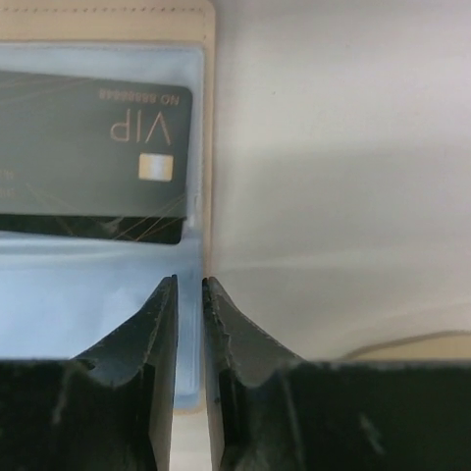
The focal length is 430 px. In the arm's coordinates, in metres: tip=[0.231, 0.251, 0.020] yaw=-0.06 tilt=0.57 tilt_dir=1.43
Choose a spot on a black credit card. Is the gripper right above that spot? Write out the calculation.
Black credit card: pixel (58, 149)
Going straight down, the gripper lands at: (187, 273)
Error right in the image: about -0.043 m
Error up in the image: about 0.046 m
Image right, in the arm's axes = (cos(yaw), sin(yaw)) = (cos(-0.06), sin(-0.06)) = (0.998, -0.060)
Image up, in the arm's axes = (-sin(yaw), cos(yaw)) = (0.060, 0.998)
Move = error right * image right + error up * image up = -0.043 * (0.998, -0.060) + 0.046 * (0.060, 0.998) = (-0.040, 0.048) m
Target = tip + move = (0.231, 0.251) + (-0.040, 0.048) = (0.191, 0.299) m
Length of the move = sqrt((-0.040)^2 + 0.048^2) = 0.062 m
Lined up (within 0.02 m)? 0.062 >= 0.02, so no
